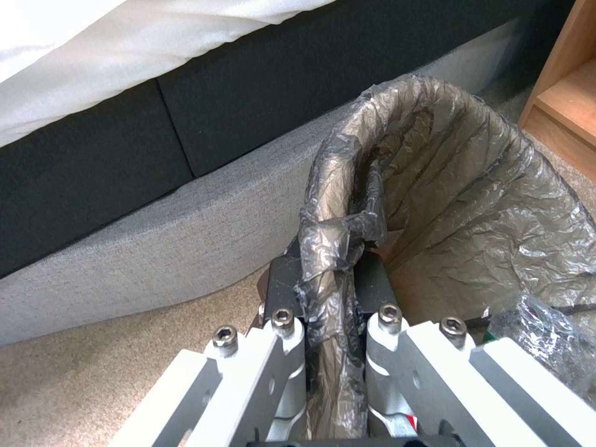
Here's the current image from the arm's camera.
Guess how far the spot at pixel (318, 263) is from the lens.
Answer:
It's about 10.8 cm away.
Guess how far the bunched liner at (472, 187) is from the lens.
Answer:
It's about 19.0 cm away.
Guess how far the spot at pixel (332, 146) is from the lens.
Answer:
It's about 12.7 cm away.
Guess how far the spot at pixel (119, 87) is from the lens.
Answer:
It's about 28.4 cm away.
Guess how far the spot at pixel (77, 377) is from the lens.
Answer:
It's about 45.1 cm away.
